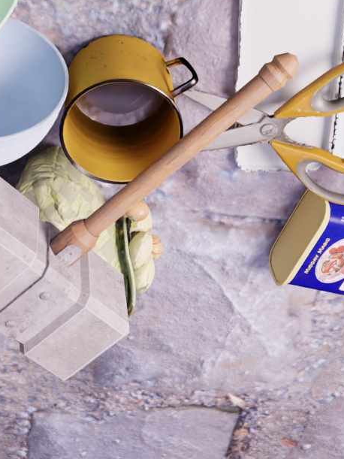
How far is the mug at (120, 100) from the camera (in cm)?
59.4
